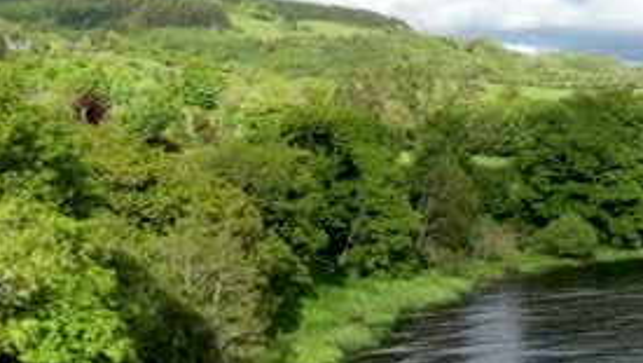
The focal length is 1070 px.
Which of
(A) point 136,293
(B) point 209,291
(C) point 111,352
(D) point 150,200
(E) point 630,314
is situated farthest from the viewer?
(E) point 630,314

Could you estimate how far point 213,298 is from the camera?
46352 mm

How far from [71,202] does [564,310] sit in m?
43.2

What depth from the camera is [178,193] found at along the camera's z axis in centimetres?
5723

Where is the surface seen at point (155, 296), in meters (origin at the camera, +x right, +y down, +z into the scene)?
(-6.24, 4.34, 40.99)

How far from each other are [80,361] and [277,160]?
51.8 metres

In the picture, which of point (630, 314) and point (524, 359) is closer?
point (524, 359)

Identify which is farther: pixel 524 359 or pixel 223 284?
pixel 524 359

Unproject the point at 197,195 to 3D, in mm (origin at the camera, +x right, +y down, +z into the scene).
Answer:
(-6624, 771, 58328)

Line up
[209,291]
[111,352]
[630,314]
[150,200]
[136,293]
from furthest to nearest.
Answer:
[630,314], [150,200], [209,291], [136,293], [111,352]

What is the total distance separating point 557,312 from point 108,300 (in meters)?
54.7

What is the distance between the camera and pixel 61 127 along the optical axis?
50857mm

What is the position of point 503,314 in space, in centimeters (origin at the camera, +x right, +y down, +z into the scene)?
(1349, 986, 7852)

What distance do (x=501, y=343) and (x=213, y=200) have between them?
20.8 metres

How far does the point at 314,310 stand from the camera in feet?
247

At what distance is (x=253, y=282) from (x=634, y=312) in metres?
35.5

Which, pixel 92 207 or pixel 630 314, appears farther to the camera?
pixel 630 314

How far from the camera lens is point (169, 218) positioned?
2238 inches

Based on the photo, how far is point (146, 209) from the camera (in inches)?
2216

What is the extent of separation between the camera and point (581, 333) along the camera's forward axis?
6786 cm

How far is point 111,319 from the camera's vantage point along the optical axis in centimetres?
2626

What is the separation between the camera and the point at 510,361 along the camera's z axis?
198 ft

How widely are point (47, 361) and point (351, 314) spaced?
5396cm
